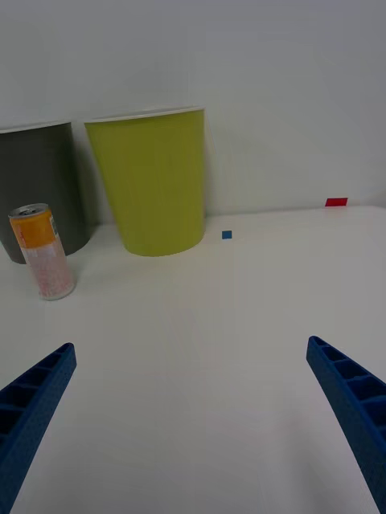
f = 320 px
### I'm trying to tell which is farther from the camera, the green bin at (153, 181) or the table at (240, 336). Use a full sentence.
Seen from the camera, of the green bin at (153, 181) and the table the further one is the green bin.

### How wide must the gripper open to fit around the green bin at (153, 181)? Use a full sentence.
From the image, the width of the green bin at (153, 181) is estimated at 17.4 cm.

### Who's closer to the camera, the can or the gray bin at (41, 185)? Use a full sentence.
Out of the can and the gray bin at (41, 185), closest to the camera is the can.

### The can length? Use a full sentence.
Lengthwise, the can comes in at around 14.0 cm.

